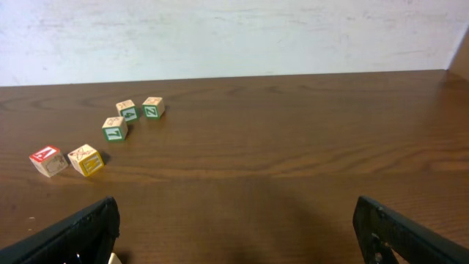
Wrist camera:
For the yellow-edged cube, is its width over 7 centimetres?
no

